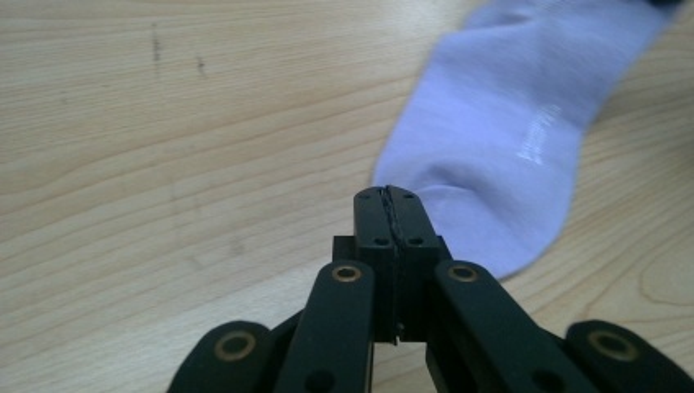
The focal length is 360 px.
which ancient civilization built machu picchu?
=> the inca
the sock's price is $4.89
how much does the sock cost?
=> $4.89
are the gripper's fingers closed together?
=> yes, the two fingers are pressed together.
Point 640,54 is how far from the camera (cm)?
=> 20 cm.
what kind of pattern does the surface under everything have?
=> light wood grain
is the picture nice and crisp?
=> not really, it looks a bit soft and grainy.
